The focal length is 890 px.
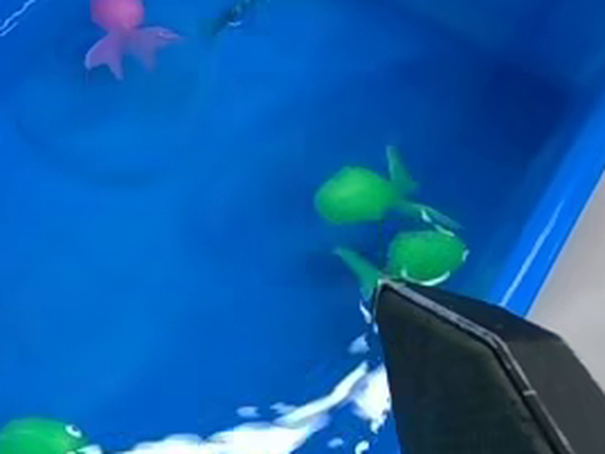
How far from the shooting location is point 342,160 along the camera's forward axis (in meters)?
0.274

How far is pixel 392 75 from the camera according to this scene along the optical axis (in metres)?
0.299

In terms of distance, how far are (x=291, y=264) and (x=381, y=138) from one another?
2.27 inches

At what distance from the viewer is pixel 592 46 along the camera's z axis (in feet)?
0.986

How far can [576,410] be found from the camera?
7.1 centimetres

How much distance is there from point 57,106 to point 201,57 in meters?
0.052

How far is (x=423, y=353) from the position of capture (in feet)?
0.292

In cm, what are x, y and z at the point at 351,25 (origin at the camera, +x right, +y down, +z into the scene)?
(1.6, -6.9, 31.0)

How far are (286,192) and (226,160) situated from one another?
21mm

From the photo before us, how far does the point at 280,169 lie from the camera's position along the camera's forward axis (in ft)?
0.877

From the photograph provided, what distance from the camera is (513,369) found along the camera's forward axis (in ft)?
0.243

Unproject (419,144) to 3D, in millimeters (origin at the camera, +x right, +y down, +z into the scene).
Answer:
(35, -25, 283)

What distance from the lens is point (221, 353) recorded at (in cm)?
22.5

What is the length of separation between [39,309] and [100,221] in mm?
34

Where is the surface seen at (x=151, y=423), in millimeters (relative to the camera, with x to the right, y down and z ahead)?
(-37, 48, 208)

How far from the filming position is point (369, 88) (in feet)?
0.963

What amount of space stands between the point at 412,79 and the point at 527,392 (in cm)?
23.8
